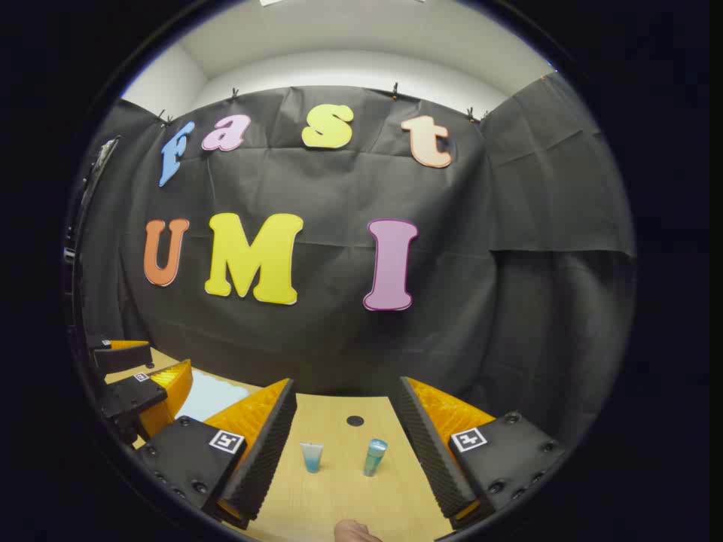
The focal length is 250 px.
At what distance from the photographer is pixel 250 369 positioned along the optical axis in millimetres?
767

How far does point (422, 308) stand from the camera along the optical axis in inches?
32.37

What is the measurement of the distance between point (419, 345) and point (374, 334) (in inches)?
6.79

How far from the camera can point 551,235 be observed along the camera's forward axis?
61.3cm

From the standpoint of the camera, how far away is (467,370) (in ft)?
2.764

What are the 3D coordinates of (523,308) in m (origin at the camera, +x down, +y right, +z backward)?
(0.133, 0.584, -0.741)

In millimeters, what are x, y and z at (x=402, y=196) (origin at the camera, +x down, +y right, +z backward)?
(-287, 141, -802)

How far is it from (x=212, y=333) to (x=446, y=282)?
0.877m

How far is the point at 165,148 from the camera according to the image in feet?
2.545

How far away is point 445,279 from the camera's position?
0.832 metres

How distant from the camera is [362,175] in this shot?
79.8 cm

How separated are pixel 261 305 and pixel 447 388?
2.571ft

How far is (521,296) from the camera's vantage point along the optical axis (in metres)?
0.758

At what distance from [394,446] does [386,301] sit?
51.7 centimetres

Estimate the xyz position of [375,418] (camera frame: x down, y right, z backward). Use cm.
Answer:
(54.0, 5.5, -67.0)

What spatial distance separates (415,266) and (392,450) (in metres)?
0.650

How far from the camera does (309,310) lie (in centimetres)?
77.5

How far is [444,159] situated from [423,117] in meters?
0.245
